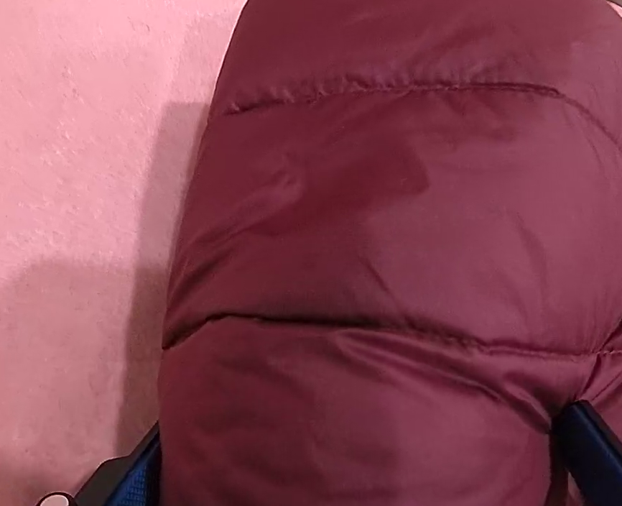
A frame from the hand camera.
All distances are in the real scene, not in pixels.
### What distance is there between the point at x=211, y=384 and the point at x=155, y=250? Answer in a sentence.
Between the point at x=211, y=384 and the point at x=155, y=250, the distance is 2.7 inches.

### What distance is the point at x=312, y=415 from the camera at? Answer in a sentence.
The point at x=312, y=415 is at a depth of 2.7 inches.

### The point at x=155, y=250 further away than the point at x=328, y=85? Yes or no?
Yes.

